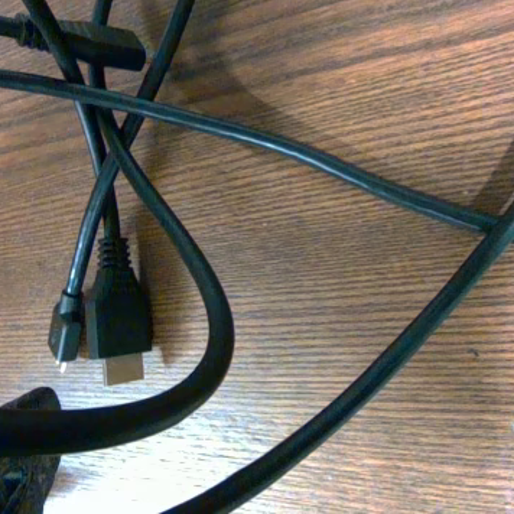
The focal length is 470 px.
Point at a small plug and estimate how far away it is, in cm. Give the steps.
Pixel: (64, 334)
Endpoints: (60, 364), (70, 295)
Span in the image = √((70 - 60)² + (364 - 295)²) = 70 px
Actual span ≈ 2.8 cm
Distance = focal length · actual span / span in the image = 470 · 2.8 / 70 = 18.8 cm
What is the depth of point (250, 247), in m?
0.16
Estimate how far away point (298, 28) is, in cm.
15.1
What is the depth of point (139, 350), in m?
0.17
